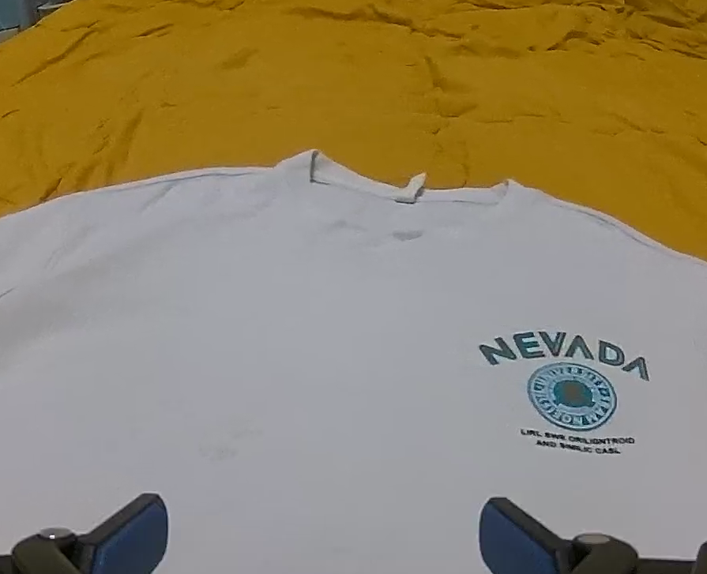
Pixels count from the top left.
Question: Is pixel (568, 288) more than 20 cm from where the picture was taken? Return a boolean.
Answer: true

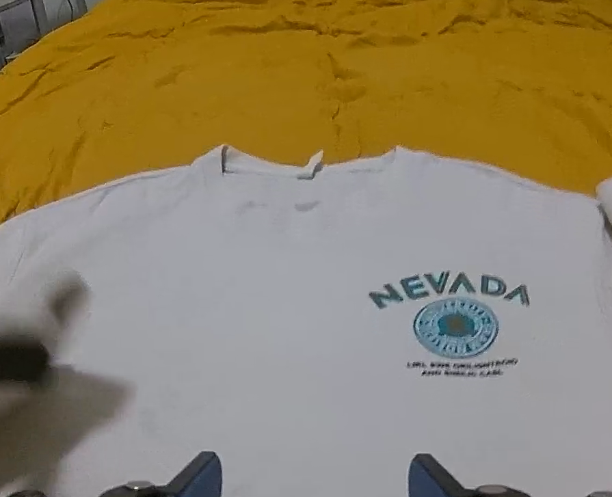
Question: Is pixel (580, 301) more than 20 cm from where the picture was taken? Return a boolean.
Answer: true

